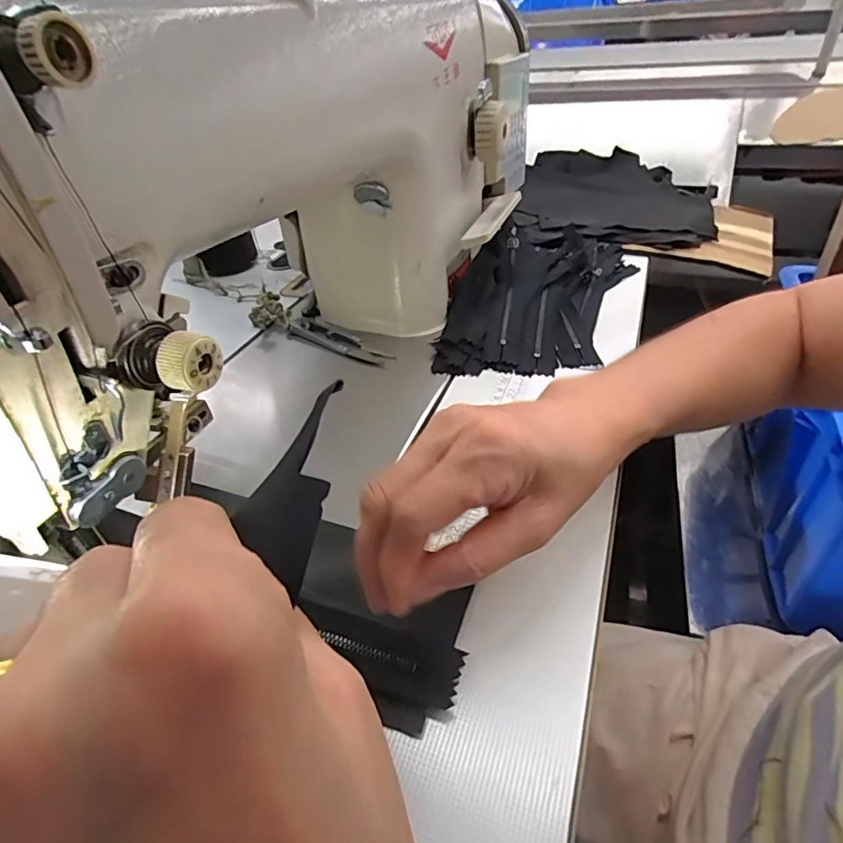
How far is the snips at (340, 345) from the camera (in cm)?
41.5
